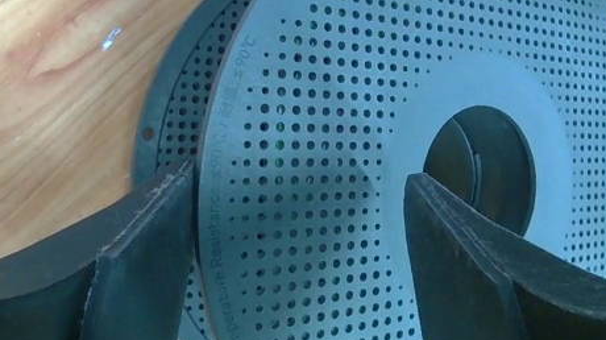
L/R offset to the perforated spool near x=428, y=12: 4 cm right
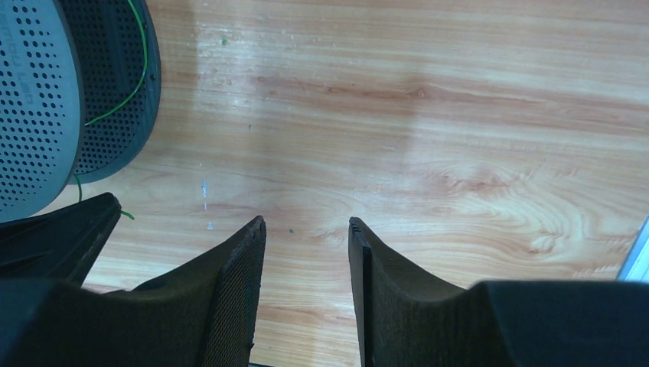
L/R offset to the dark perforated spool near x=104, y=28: 13 cm left
